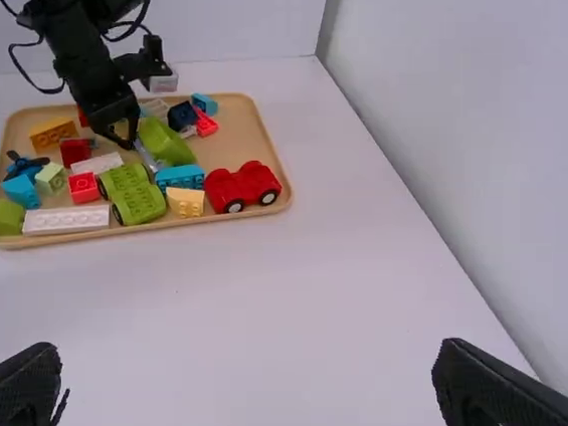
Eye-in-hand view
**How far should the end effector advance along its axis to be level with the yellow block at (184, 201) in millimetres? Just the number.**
368

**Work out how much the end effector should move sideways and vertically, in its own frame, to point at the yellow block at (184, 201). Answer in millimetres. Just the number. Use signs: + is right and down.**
[-79, 117]

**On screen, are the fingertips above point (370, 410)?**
yes

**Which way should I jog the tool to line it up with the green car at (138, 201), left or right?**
left

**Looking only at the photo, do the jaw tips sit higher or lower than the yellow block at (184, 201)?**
lower

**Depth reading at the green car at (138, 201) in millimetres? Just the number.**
480

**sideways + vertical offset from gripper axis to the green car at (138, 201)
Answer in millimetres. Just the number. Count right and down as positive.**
[-136, 118]

